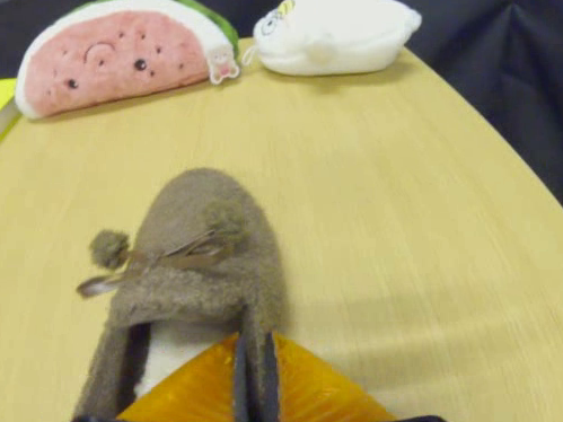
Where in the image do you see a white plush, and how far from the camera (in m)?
(334,28), 0.338 m

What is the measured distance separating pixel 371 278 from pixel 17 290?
0.818 feet

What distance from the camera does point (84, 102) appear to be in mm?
401

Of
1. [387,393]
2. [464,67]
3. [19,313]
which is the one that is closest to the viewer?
[387,393]

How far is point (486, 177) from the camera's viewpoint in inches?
10.21

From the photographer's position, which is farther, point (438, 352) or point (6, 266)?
point (6, 266)

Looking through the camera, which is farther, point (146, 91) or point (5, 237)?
point (146, 91)

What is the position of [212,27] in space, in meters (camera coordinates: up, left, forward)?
(0.245, 0.081, 0.371)

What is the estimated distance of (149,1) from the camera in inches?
13.20

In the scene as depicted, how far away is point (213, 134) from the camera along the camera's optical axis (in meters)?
0.34

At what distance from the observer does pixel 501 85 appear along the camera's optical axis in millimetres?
737

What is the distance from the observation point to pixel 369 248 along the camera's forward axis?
0.23 m

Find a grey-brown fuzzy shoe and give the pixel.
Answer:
(196,258)

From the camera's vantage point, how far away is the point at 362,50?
35.2 centimetres

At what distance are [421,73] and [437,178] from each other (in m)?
0.22

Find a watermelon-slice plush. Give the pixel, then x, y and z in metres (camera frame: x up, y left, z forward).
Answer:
(124, 54), at (0.207, 0.186, 0.362)

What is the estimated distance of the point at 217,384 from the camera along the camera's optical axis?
0.11 meters

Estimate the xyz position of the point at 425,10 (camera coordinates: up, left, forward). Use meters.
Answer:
(0.486, -0.322, 0.627)

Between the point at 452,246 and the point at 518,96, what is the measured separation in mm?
740

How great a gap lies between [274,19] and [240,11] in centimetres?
32.1

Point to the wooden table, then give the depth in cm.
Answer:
(440,214), 23.8 cm
